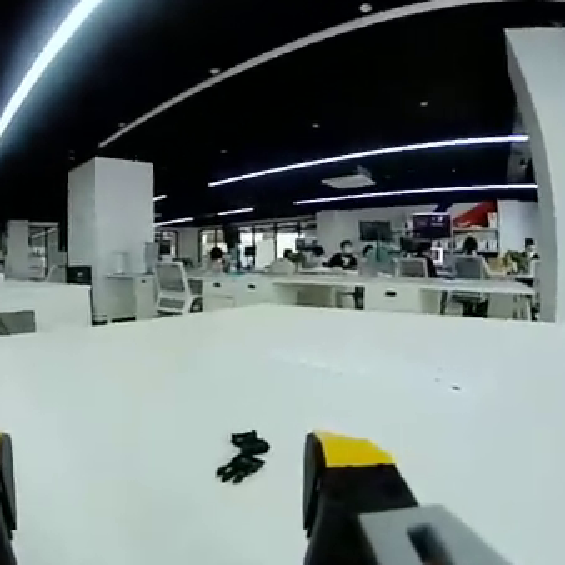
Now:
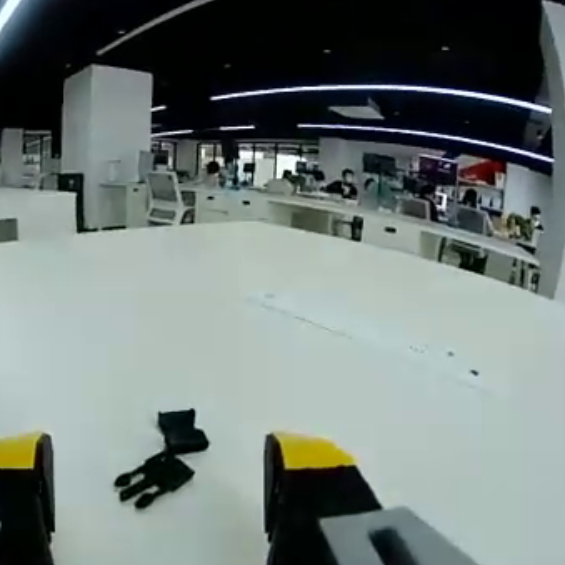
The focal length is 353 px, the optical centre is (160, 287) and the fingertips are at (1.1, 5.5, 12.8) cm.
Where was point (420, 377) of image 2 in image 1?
[430, 396]
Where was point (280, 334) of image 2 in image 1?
[300, 380]
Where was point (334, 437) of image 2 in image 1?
[371, 439]
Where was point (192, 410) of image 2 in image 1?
[253, 431]
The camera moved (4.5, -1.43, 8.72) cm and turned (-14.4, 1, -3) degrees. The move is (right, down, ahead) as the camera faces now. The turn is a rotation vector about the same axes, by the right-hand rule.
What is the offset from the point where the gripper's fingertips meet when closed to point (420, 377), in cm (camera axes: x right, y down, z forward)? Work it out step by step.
Match in image 1: (430, 396)
Lens distortion: too large to triangulate
Estimated depth ≈ 20.2 cm
Right of the camera ≈ 19.3 cm
Down from the camera ≈ 6.7 cm
From the fingertips = (right, down, depth) - fingertips = (19.3, 6.7, 20.2) - (1.1, 5.5, 12.8) = (18.2, 1.2, 7.4) cm
Between the fingers? no
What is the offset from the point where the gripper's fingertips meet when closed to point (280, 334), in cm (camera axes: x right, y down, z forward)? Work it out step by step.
Match in image 1: (300, 380)
Lens distortion: too large to triangulate
Estimated depth ≈ 28.1 cm
Right of the camera ≈ 10.1 cm
Down from the camera ≈ 3.9 cm
From the fingertips = (right, down, depth) - fingertips = (10.1, 3.9, 28.1) - (1.1, 5.5, 12.8) = (9.0, -1.6, 15.3) cm
Between the fingers? no
